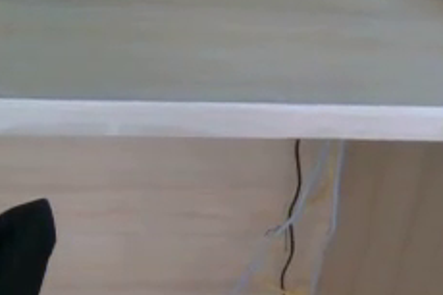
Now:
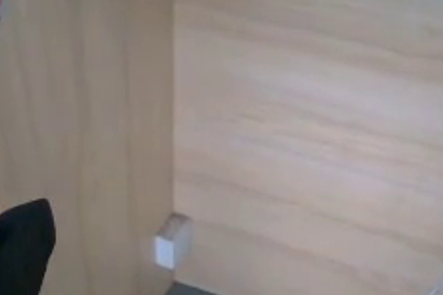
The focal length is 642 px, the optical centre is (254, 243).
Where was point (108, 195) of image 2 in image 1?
out of view
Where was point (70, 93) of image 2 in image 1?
out of view
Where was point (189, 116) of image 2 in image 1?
out of view
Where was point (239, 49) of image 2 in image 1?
out of view
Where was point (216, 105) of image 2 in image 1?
out of view
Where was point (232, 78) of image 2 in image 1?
out of view
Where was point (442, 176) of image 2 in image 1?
[171, 214]
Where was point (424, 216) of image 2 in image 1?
[169, 258]
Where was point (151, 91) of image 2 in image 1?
out of view
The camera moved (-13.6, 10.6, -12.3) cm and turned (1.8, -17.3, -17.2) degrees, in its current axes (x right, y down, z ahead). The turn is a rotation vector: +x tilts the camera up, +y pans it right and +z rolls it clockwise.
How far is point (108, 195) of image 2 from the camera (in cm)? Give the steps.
Match in image 1: out of view, so can't triangulate
Depth ≈ 102.3 cm
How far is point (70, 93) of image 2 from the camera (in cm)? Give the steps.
Match in image 1: out of view, so can't triangulate
Depth ≈ 83.3 cm
